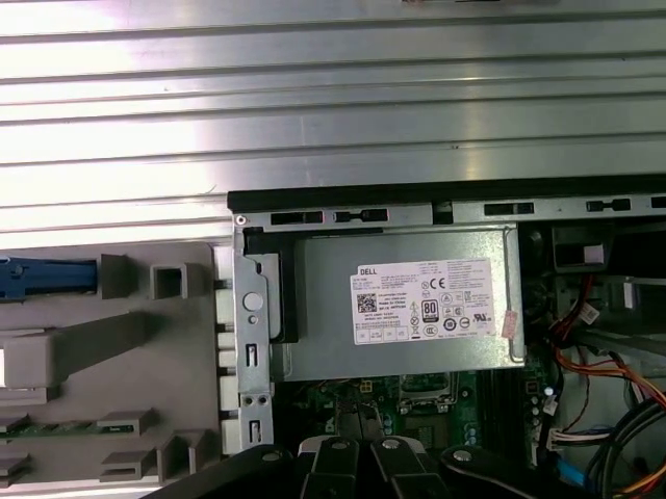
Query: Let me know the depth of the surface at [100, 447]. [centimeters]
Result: 36.3
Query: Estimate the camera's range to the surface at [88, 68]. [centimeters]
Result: 38.2
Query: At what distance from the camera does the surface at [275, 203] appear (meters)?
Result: 0.212
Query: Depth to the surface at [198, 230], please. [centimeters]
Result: 37.9
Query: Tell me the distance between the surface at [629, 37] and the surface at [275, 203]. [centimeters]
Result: 40.9
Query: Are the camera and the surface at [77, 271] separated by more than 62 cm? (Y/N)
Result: N
